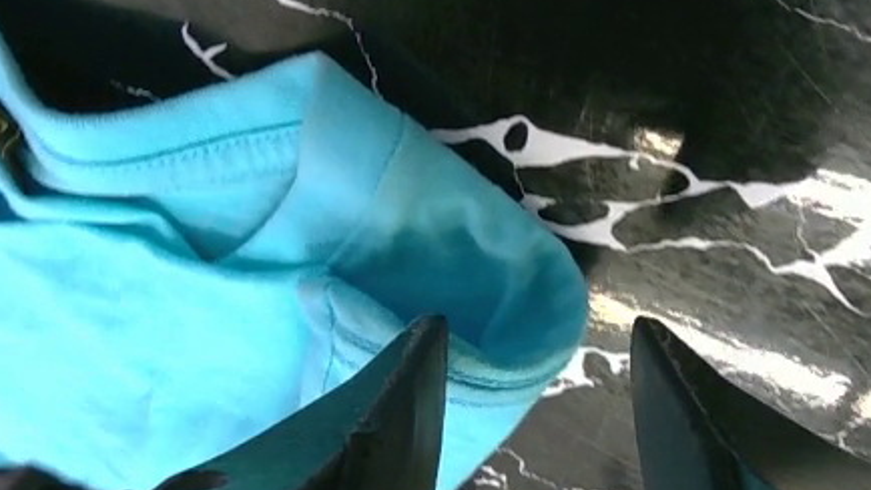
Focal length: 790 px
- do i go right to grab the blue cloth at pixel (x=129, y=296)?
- Nope.
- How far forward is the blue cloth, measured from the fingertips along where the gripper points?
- 1.3 in.
